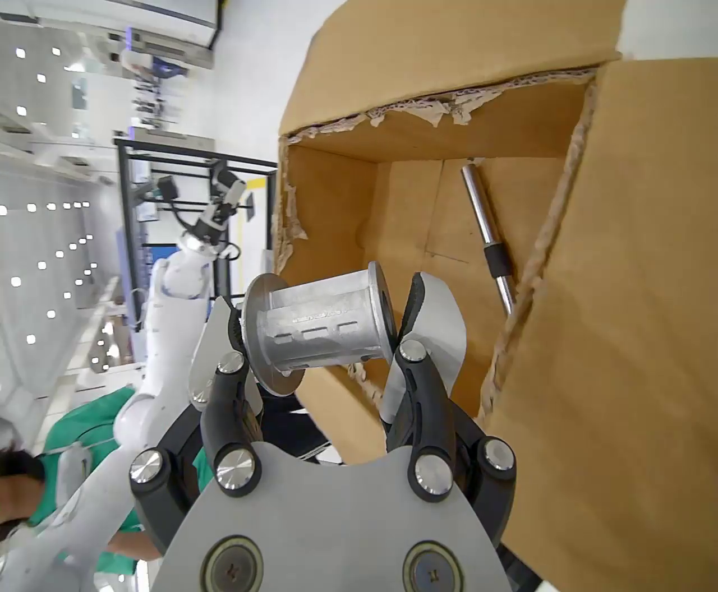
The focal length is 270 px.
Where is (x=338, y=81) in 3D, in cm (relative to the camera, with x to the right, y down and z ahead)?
(-0.4, -17.8, 22.2)

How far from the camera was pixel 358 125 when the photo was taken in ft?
0.72

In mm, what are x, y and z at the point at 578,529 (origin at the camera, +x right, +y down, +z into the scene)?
(114, 115, 115)

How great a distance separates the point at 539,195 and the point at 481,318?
5.44 inches

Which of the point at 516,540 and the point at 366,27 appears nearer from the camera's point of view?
the point at 516,540

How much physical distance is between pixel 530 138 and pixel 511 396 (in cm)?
18.2

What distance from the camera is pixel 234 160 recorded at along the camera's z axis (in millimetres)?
1226

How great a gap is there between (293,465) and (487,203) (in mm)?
299

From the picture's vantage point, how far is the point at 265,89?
8.064 ft

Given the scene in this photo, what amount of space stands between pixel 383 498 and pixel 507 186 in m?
0.30

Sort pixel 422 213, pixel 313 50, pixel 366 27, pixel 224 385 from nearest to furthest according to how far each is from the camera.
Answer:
1. pixel 224 385
2. pixel 366 27
3. pixel 313 50
4. pixel 422 213

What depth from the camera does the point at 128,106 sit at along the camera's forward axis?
3.92 m

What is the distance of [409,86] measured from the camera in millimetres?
158

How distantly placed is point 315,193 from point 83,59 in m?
5.78

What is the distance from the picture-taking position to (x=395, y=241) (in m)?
0.39

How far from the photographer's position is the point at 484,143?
0.23 meters

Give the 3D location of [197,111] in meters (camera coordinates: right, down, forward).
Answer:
(-2.335, -2.879, 4.194)

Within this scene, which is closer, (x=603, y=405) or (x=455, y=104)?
(x=603, y=405)

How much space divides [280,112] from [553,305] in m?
2.71

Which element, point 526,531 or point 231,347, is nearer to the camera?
point 231,347

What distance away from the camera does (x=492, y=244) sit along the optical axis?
0.873 feet

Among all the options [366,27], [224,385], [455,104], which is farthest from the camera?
[366,27]

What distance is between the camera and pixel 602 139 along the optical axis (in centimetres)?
9.1
